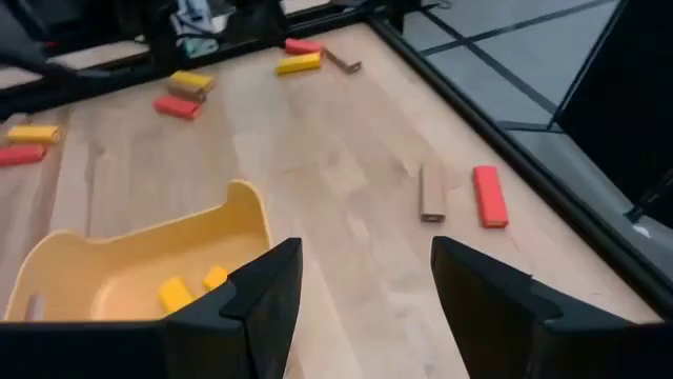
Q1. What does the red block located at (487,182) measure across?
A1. Probably around 0.027 metres.

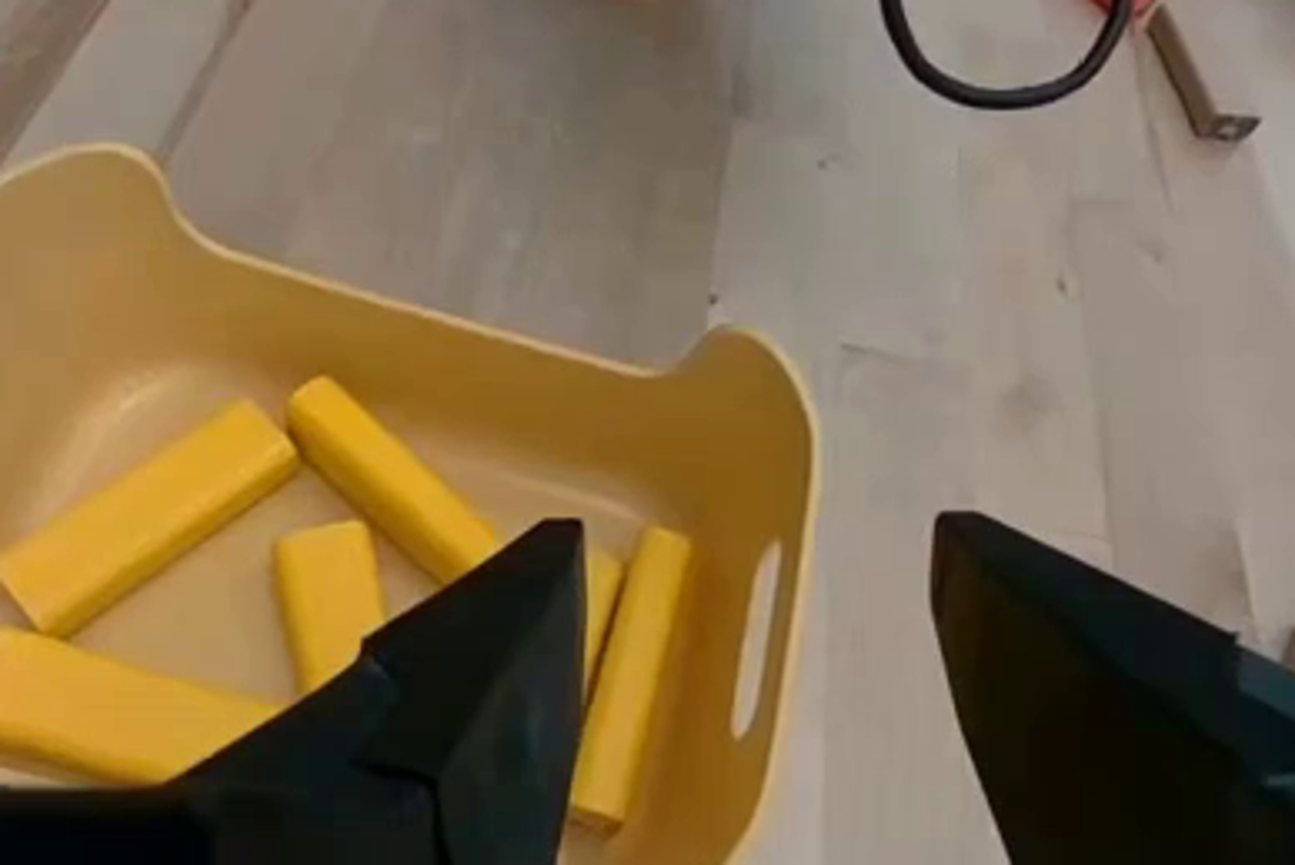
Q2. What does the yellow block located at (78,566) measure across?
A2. Probably around 0.023 metres.

